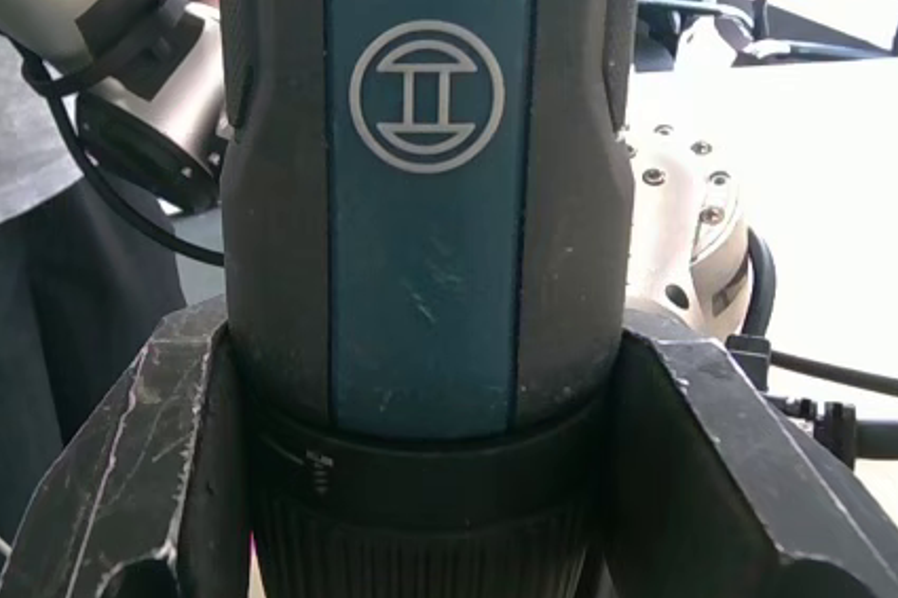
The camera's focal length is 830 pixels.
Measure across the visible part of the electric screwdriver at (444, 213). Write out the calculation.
Real size ≈ 3.5 cm
Edges: (225, 213), (630, 213)
Size in the image = 630 - 225 = 405 px
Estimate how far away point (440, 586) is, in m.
0.08
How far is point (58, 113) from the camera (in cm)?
27.3
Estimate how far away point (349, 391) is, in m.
0.07
